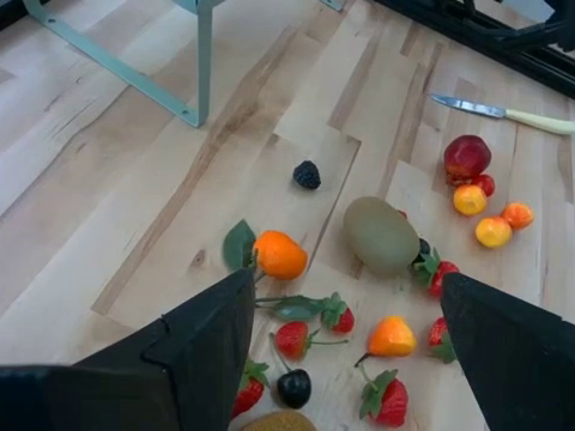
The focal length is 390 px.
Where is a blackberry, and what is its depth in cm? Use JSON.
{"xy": [304, 172], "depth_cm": 35.7}
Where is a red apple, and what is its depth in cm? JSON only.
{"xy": [467, 151], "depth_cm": 40.2}
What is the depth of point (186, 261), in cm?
30.3
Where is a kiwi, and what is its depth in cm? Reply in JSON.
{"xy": [381, 237], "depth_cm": 31.7}
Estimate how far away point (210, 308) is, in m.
0.080
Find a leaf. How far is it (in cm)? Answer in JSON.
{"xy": [241, 237], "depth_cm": 32.1}
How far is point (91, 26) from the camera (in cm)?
39.8
